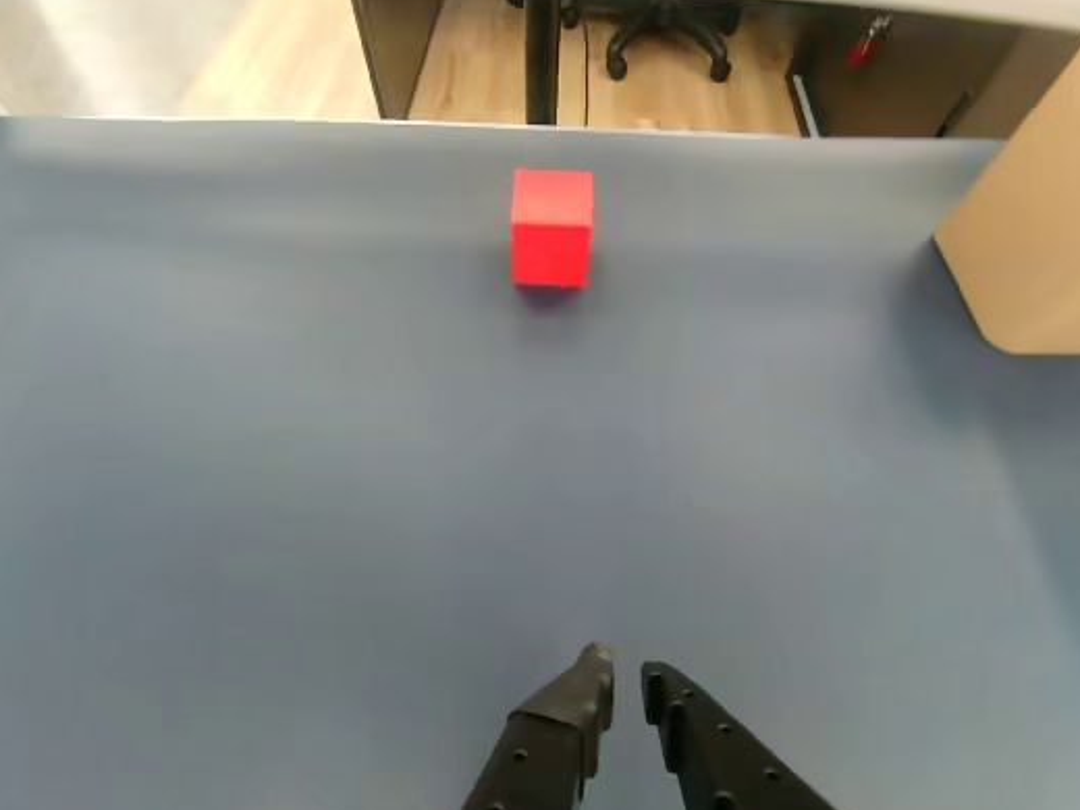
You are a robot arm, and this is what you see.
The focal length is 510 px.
1. Determine whether the red cube at (x=553, y=198) is narrower than 2 cm.
A) Yes
B) No
B)
